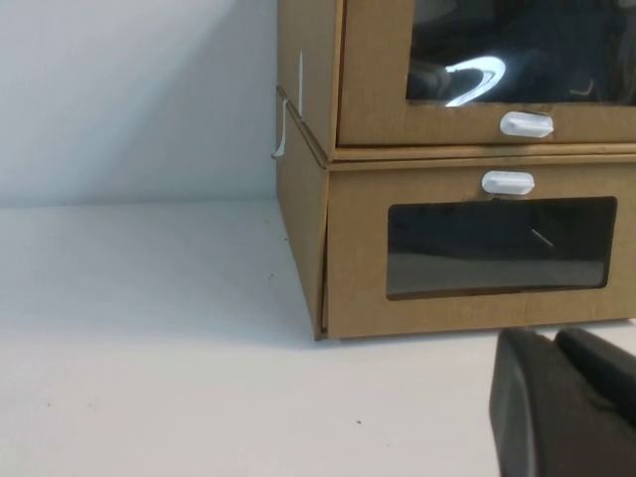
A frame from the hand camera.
distance camera to the point at (92,160)	0.70 m
the point at (496,290) depth estimate	0.47 m
camera-nearest of the point at (110,459) and the point at (192,331)	the point at (110,459)
the point at (161,30) depth estimate	0.65 m
distant one of the point at (582,65), the point at (32,29)	the point at (32,29)
the point at (32,29) distance from the point at (161,30)	0.13 m
